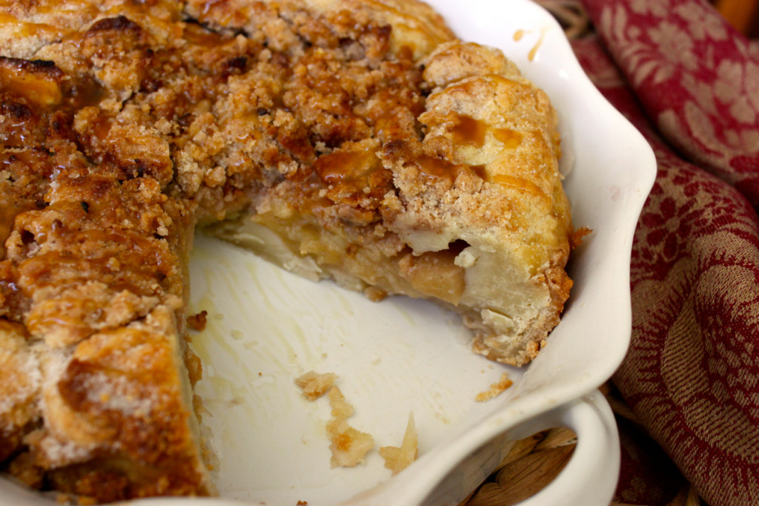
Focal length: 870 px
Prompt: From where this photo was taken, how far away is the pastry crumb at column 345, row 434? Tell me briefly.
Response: About 26.5 cm.

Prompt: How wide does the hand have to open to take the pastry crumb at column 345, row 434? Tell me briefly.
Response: About 1.3 cm.

